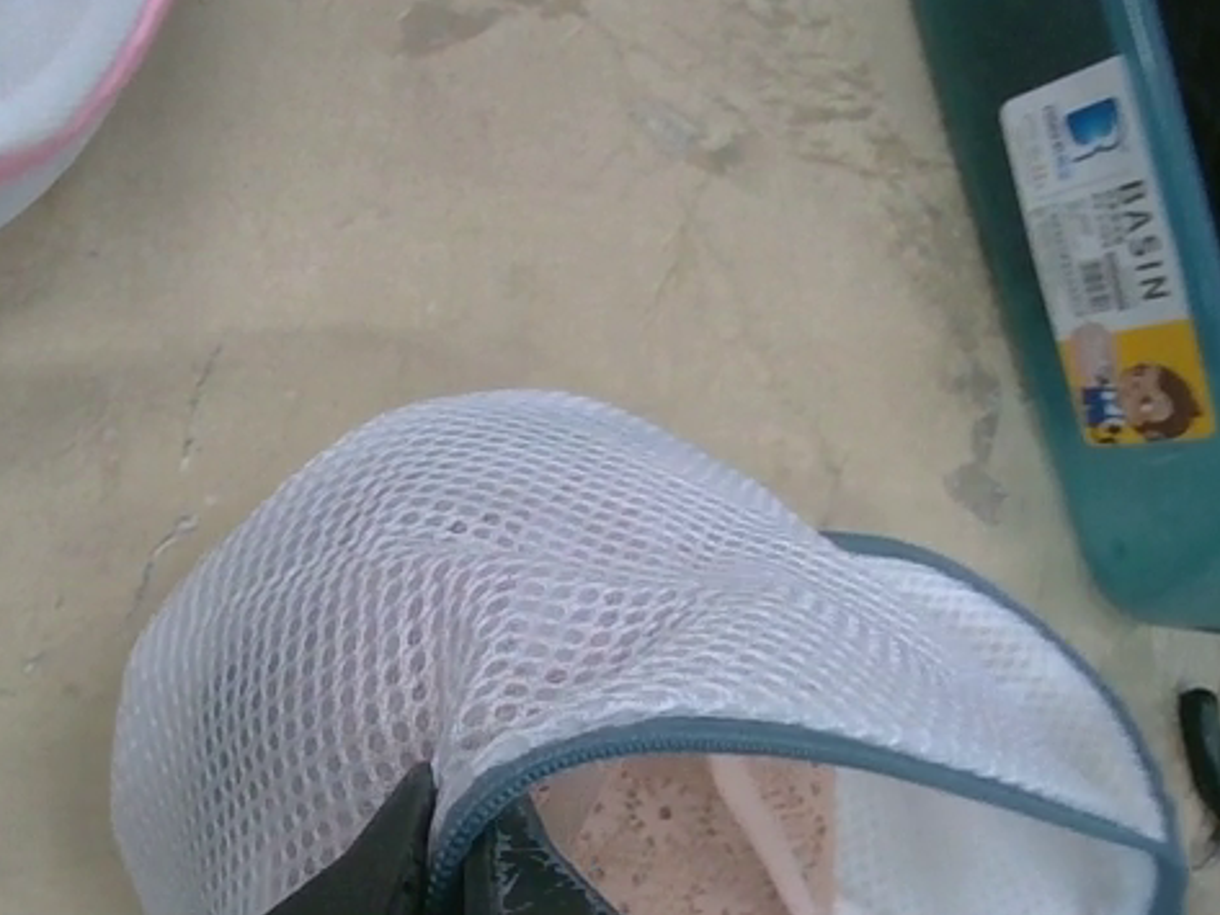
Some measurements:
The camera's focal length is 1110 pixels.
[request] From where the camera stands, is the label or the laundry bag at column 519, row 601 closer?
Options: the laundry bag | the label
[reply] the laundry bag
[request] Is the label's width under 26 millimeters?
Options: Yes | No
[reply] No
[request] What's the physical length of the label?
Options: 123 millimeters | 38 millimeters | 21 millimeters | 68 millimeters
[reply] 123 millimeters
